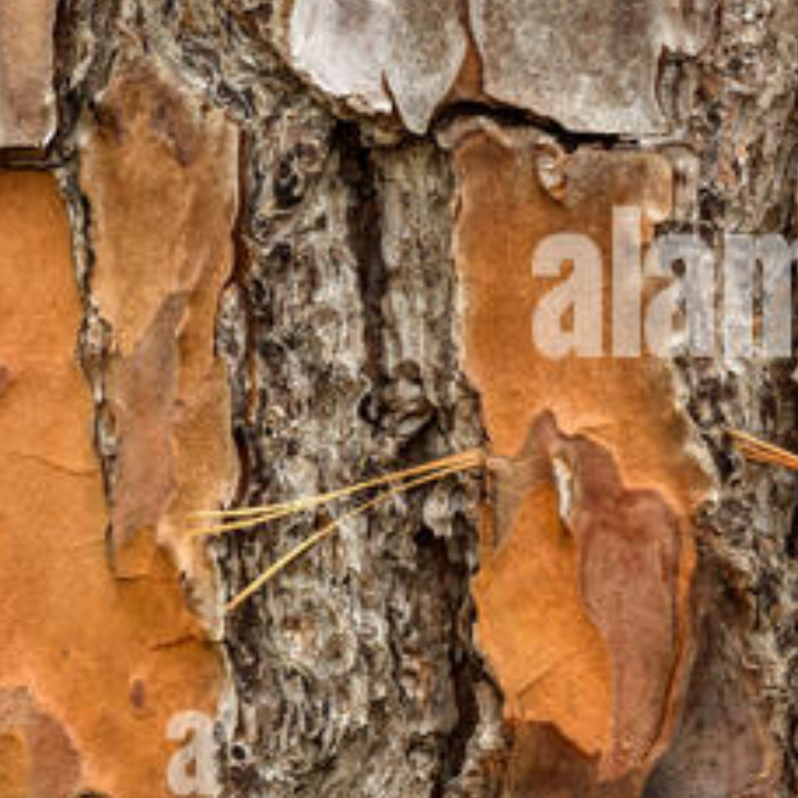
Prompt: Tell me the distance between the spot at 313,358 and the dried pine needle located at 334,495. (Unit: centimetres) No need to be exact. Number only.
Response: 4

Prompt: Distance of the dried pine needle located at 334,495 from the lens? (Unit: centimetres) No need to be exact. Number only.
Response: 61

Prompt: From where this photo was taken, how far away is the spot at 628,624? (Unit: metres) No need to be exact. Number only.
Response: 0.60

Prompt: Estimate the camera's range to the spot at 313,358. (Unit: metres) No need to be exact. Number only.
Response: 0.60

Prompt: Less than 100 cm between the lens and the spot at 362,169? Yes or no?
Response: yes

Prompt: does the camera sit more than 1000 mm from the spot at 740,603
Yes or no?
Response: no

